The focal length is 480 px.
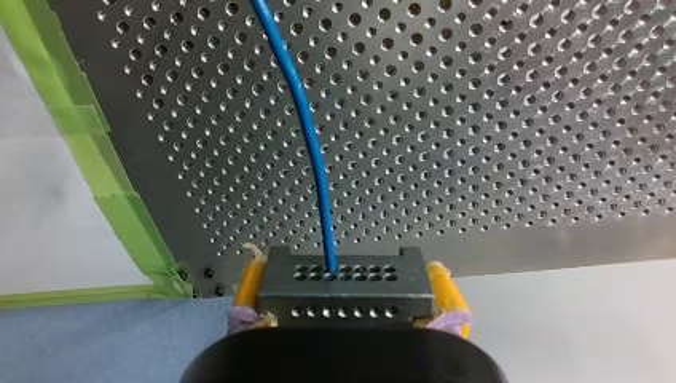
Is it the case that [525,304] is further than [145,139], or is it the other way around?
[525,304]

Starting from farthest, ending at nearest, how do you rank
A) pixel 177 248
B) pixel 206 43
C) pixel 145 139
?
pixel 177 248
pixel 145 139
pixel 206 43

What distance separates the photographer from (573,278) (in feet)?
1.910

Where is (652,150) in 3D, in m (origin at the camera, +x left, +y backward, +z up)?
(-0.254, -0.391, 0.044)

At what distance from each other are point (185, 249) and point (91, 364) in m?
0.289

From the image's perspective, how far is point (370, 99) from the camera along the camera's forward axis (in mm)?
368

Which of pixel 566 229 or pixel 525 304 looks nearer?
pixel 566 229

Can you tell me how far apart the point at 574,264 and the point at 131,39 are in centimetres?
44.2

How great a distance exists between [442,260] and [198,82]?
0.933 feet

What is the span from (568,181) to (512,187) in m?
0.046

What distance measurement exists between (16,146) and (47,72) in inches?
3.55

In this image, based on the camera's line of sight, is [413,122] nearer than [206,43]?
No

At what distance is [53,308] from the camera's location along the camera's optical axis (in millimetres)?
593

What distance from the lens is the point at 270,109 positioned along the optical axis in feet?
1.226

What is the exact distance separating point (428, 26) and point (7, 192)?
1.323 feet

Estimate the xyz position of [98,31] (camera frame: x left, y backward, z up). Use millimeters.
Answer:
(169, -337, 122)

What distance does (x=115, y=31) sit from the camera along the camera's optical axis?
0.337 meters

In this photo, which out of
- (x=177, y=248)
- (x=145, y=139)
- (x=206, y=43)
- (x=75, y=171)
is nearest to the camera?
(x=206, y=43)

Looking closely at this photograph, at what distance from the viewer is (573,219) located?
0.440 m

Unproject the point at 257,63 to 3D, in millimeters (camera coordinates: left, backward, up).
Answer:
(60, -349, 103)

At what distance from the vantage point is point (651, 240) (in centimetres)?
45.4

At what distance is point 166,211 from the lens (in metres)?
0.450

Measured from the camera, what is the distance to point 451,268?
49.0 cm
